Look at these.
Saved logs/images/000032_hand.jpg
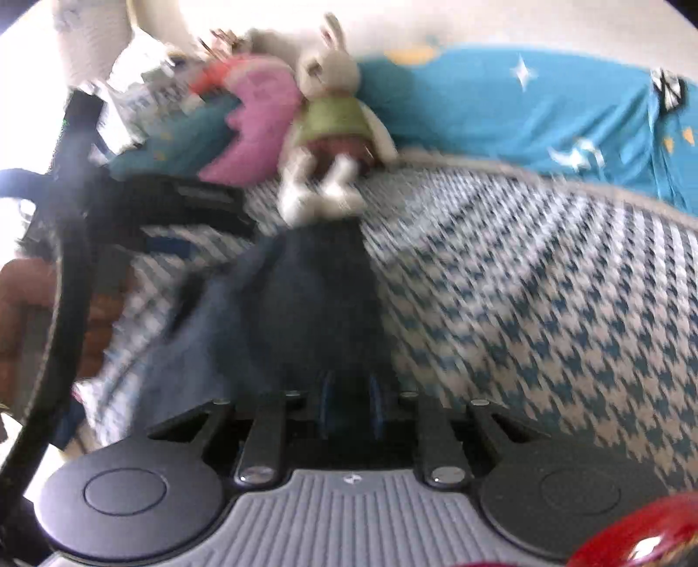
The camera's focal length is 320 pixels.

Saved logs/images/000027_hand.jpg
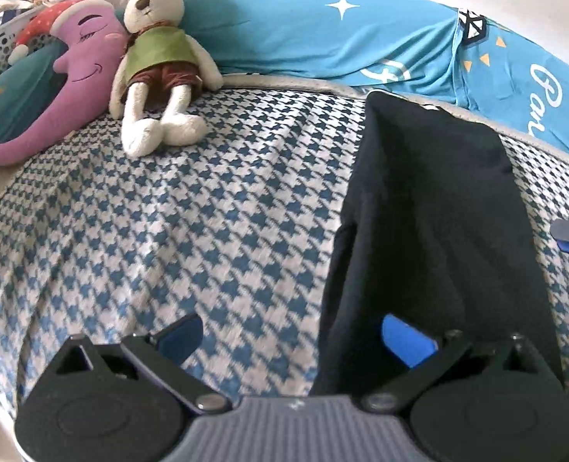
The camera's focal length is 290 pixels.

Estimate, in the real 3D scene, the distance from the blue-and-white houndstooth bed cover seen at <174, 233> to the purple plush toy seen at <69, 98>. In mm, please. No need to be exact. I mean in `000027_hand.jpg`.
~332 mm
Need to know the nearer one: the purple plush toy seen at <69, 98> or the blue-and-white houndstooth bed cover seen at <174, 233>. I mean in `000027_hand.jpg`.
The blue-and-white houndstooth bed cover, I think.
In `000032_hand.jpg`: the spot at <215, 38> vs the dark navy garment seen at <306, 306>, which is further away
Probably the spot at <215, 38>.
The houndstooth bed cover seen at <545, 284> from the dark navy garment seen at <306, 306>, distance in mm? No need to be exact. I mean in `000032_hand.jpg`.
Around 177 mm, point to point.
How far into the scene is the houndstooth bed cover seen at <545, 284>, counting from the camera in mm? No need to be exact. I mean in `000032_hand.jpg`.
Its depth is about 214 mm.
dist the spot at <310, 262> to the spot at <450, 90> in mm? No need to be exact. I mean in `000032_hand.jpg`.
It comes to 342 mm.
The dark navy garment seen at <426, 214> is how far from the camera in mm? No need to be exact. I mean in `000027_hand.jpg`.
It's roughly 210 mm from the lens.
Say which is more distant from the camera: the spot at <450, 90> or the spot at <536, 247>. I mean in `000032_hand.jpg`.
The spot at <450, 90> is more distant.
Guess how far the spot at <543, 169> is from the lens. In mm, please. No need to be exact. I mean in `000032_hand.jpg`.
I'd say 331 mm.
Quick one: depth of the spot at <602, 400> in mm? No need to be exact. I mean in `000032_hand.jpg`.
Somewhere near 142 mm.
